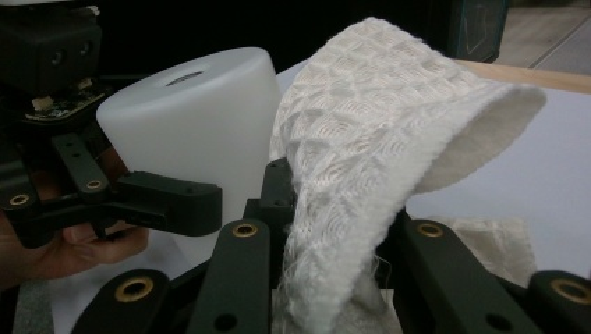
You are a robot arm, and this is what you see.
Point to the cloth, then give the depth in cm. [377, 125], 7.9 cm
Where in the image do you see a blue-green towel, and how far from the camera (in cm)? Blue-green towel not visible
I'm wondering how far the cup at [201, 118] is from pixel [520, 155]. About 27.3 cm
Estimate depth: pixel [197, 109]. About 12.0 cm
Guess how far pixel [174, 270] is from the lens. About 24.0 cm
